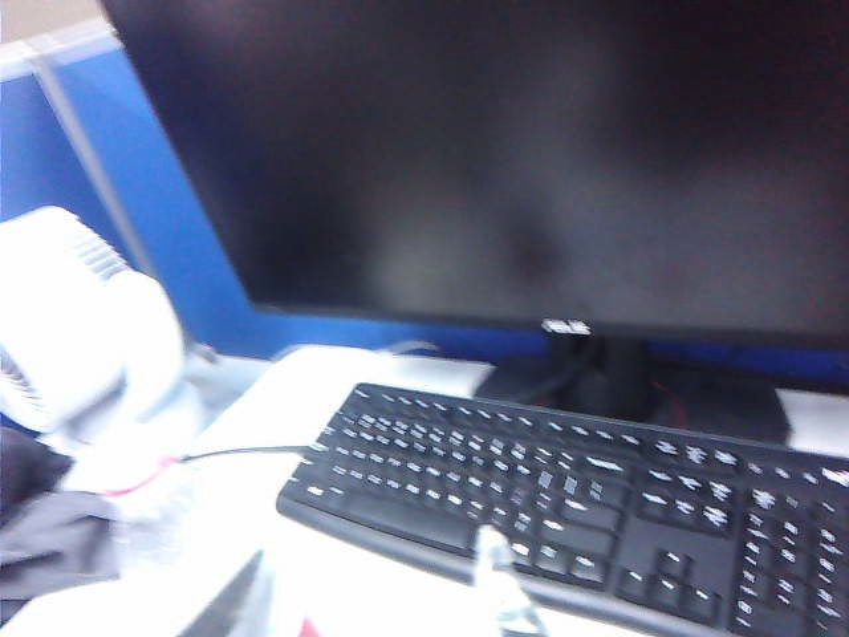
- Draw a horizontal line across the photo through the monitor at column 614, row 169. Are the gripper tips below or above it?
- Below
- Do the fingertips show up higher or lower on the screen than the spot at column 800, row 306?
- Lower
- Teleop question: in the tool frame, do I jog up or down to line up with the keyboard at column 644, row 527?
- Down
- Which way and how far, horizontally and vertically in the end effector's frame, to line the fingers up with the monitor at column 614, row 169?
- Right 105 mm, then down 24 mm
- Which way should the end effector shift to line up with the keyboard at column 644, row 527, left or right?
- Right
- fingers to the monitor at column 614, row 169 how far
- 291 mm
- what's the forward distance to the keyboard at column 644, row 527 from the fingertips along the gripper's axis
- 210 mm
